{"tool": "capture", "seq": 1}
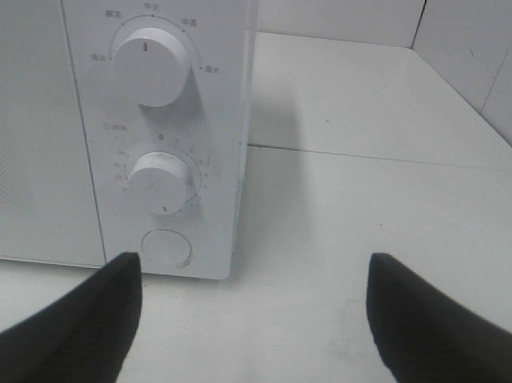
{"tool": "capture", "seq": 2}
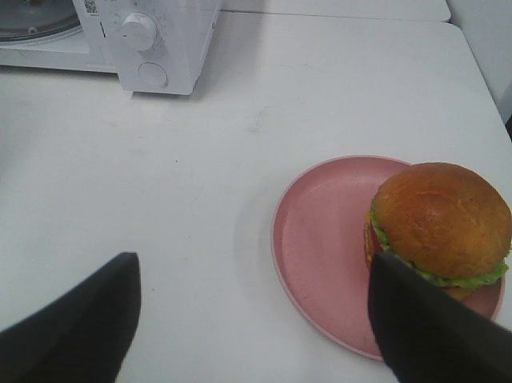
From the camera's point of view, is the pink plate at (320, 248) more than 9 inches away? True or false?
True
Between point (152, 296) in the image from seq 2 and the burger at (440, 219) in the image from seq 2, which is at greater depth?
Point (152, 296) in the image from seq 2
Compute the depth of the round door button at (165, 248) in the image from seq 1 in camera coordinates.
11.5 inches
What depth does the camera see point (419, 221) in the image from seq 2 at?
11.5 inches
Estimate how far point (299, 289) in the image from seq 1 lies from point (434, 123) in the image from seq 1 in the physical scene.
17.8 inches
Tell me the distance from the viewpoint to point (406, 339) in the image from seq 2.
3.8 inches
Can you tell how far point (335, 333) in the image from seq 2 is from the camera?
13.2 inches
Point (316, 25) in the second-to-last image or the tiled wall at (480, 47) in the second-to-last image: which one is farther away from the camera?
Point (316, 25) in the second-to-last image
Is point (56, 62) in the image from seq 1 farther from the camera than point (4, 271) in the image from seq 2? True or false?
False
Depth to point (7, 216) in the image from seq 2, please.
16.4 inches
